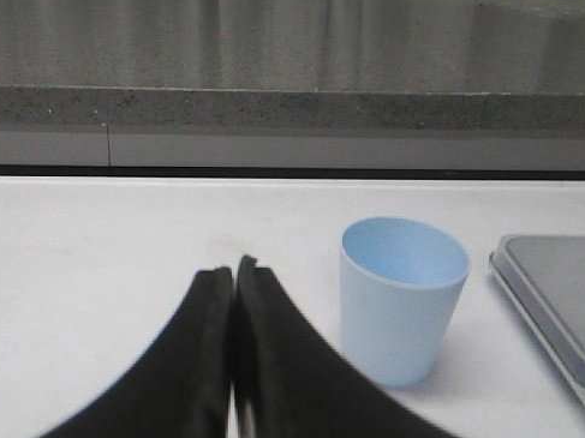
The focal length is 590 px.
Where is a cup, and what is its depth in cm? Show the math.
Position in the image: (404, 269)
Endpoints: (404, 219), (404, 385)
Apparent size = 385 − 219 = 166 px
Actual size ≈ 10.2 cm
Distance = focal length × actual size ÷ apparent size = 590 × 10.2 ÷ 166 = 36.3 cm
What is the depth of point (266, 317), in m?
0.10
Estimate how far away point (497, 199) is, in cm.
58.4
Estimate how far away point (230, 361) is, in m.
0.10
